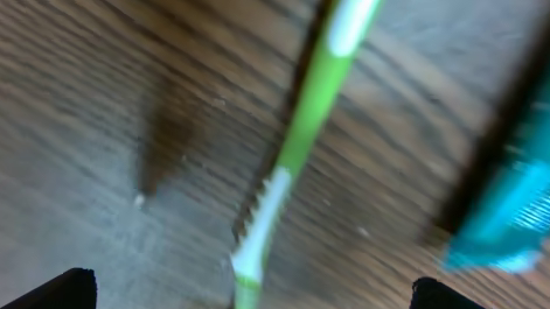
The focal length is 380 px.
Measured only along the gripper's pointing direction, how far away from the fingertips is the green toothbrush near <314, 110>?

0.017 m

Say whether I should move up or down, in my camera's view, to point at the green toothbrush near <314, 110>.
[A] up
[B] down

A

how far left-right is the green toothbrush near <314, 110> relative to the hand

right: 0.016 m

